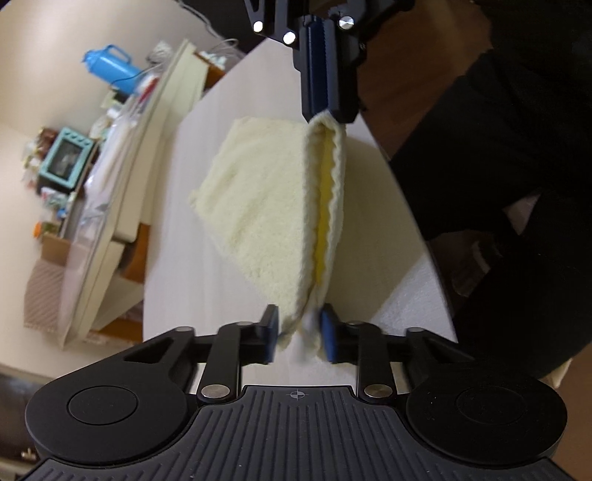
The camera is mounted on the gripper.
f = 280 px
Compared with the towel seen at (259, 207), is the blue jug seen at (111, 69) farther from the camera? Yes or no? yes
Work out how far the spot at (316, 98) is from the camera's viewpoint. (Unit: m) about 0.115 m
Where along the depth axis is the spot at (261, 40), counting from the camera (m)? about 0.978 m
